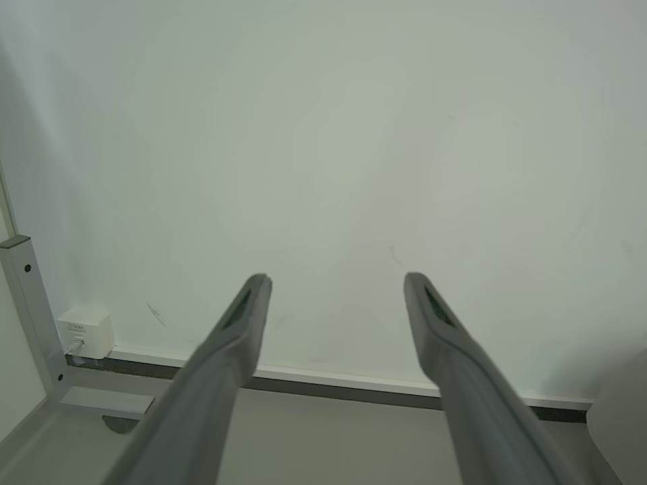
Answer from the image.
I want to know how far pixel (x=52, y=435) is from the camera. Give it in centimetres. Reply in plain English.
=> 58.4 centimeters or so.
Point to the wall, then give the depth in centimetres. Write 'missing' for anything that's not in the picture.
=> (x=369, y=135), 53.6 centimeters
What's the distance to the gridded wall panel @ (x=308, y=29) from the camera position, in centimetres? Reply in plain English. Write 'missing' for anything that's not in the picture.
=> missing
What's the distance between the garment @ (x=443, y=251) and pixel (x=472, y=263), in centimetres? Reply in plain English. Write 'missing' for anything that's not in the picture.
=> missing
